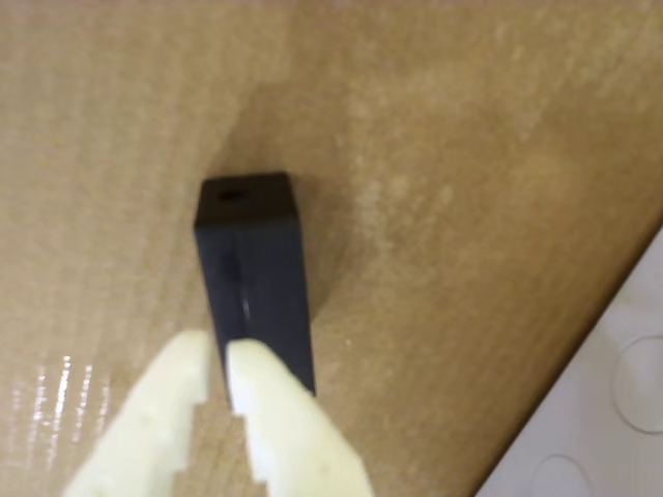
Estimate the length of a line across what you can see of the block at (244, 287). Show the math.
True size ≈ 1.5 cm
Edge pixels: (208, 291), (306, 282)
Apparent size = √((306 − 208)² + (291 − 282)²) = 98 px
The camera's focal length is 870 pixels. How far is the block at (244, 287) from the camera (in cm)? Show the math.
Distance = focal length × true size ÷ apparent size = 870 × 1.5 ÷ 98 = 13.3 cm
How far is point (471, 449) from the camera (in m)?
0.183
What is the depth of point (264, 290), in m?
0.134
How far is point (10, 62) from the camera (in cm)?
13.8
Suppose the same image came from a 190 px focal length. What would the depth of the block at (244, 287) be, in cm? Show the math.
Distance = focal length × true size ÷ apparent size = 190 × 1.5 ÷ 98 = 2.9 cm
